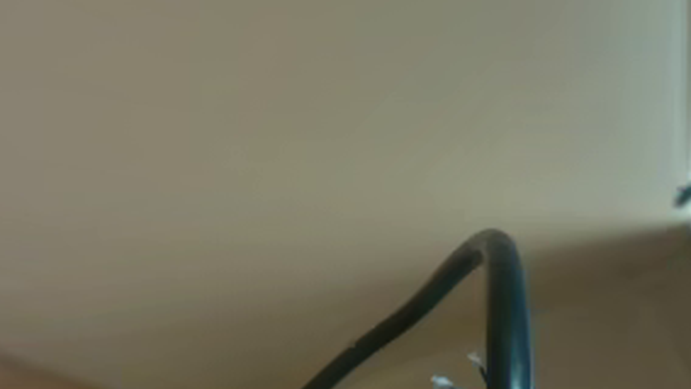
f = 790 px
Query: the depth at the spot at (x=203, y=195)? Answer in mm. Format: JSON
Result: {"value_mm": 717}
Query: How far apart are the spot at (x=268, y=290) and the spot at (x=585, y=322) in real space, point to point? Answer in mm. Format: JSON
Result: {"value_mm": 435}
Query: Checking: how far is the spot at (x=585, y=322) from my camera right now? Answer in mm. Format: JSON
Result: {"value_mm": 1033}
